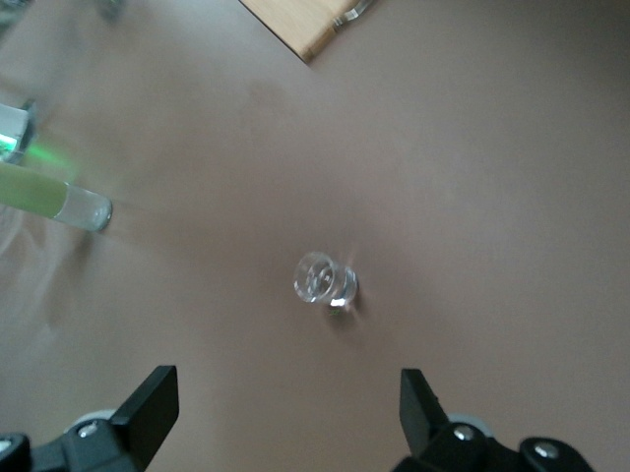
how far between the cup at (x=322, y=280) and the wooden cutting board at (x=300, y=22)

Best guess: 15.6 in.

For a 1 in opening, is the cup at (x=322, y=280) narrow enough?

No.

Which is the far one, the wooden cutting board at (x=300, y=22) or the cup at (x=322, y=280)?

Looks like the wooden cutting board.

